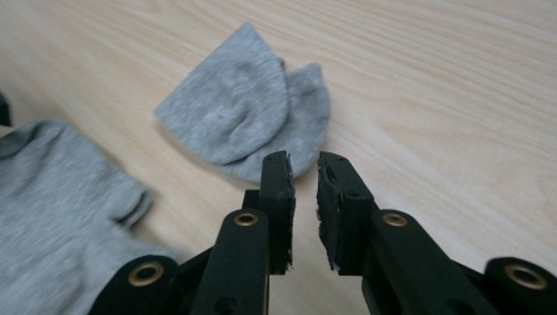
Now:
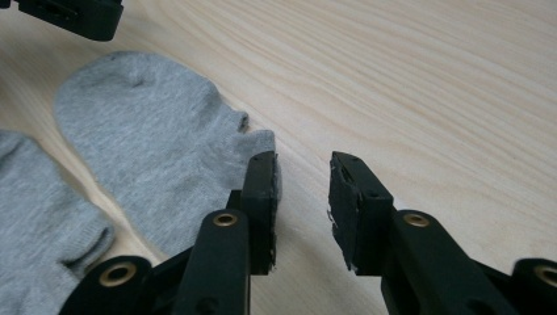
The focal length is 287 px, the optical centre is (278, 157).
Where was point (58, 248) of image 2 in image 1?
[106, 211]
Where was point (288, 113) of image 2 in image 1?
hidden
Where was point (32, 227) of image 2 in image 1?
[81, 197]
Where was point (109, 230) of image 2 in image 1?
[146, 194]
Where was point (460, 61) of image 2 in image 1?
[463, 17]
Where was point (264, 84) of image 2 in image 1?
hidden
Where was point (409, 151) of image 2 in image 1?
[415, 106]
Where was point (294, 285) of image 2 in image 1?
[314, 229]
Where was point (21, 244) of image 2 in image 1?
[75, 211]
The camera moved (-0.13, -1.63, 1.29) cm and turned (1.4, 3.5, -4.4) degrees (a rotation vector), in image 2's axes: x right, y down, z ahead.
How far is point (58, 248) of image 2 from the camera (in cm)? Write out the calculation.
In image 1: (106, 211)
Lens distortion: small
Without the rotation = (106, 211) rotated by (-1.4, -3.5, 4.4) degrees = (76, 206)
Disparity in y = 206 - 248 = -42 px
Pixels from centre = 206 - 157 = 49 px
Depth = (focal length * move down - pixels from centre * move ahead) / disparity = (287 * (-1.63) - 49 * 1.29) / (-42) = (-467.81 - 63.21) / (-42) = -531.02 / (-42) = 12.6 cm
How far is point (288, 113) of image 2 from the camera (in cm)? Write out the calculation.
In image 1: hidden, so can't triangulate
Estimated depth: about 16.9 cm
